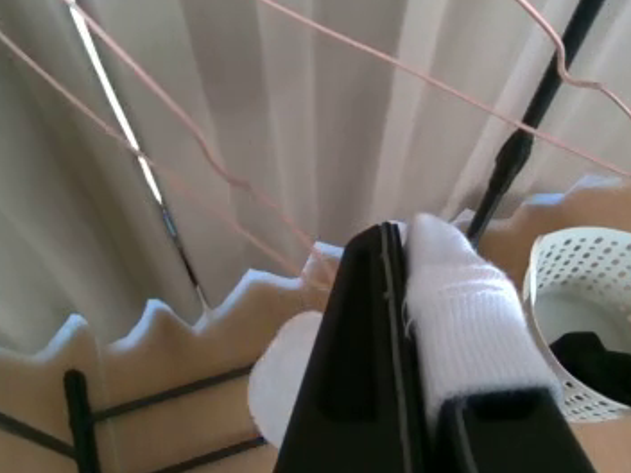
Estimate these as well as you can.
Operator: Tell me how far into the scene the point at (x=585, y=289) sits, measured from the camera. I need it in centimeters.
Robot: about 138.2 centimeters
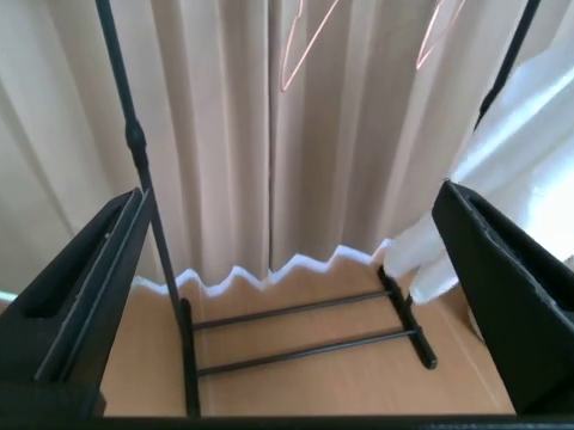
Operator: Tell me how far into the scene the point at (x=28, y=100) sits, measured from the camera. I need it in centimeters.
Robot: about 86.1 centimeters
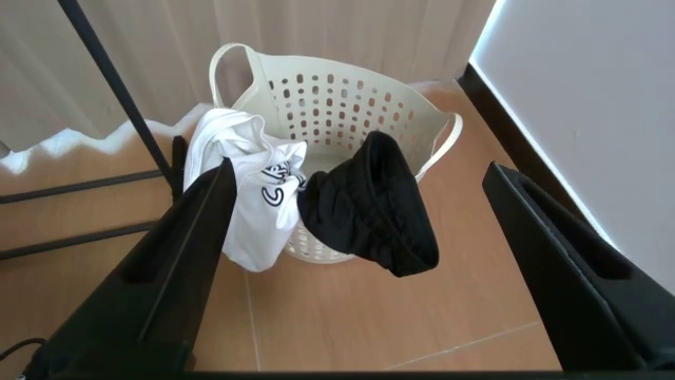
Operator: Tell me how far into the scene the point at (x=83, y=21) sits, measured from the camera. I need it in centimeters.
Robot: about 50.3 centimeters
